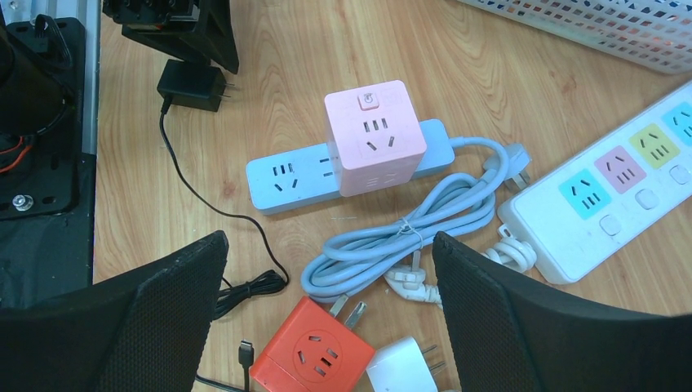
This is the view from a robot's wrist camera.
(1) Going sideways from the left border of the picture to the white power strip, would the path cross the black plug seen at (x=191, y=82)'s horizontal position?
Solution: yes
(2) As a shutter curtain closes across the frame starting from the right, which is hidden last, the black plug or the white power strip?
Solution: the black plug
